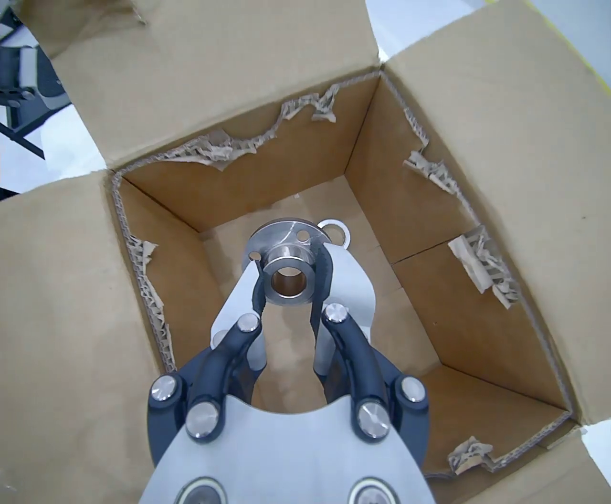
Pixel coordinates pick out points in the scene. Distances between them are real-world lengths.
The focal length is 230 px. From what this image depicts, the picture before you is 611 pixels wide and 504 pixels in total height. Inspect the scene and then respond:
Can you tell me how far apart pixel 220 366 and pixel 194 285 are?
0.181m

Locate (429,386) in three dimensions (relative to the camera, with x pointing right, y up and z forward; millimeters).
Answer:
(147, -148, 255)

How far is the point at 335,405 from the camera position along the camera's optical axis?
0.065m

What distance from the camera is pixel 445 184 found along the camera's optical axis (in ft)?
0.556

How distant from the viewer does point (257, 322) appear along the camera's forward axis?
9.3 centimetres

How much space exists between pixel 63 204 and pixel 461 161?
28.9 centimetres

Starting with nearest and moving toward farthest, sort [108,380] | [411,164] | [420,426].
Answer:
[420,426] < [108,380] < [411,164]

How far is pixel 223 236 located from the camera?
1.067 feet

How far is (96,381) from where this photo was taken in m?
0.132

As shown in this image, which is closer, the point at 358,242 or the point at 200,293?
the point at 200,293

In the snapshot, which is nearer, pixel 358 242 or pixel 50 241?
pixel 50 241

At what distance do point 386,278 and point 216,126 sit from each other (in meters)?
0.262

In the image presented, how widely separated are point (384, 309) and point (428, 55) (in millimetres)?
269

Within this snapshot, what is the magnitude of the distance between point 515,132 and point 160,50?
10.49 inches

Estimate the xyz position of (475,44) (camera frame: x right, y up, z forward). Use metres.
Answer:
(0.143, 0.170, 0.166)

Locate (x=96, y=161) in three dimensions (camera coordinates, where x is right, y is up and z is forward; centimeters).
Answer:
(-31.9, 14.7, 35.3)

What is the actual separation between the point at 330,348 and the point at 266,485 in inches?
1.73

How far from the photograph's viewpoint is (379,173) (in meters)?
0.251

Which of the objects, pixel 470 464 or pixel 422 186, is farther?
pixel 422 186

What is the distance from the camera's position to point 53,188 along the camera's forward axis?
0.526 feet

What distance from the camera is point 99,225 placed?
160 millimetres

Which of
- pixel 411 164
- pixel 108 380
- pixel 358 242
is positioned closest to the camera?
pixel 108 380

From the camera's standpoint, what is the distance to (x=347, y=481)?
5.2 cm
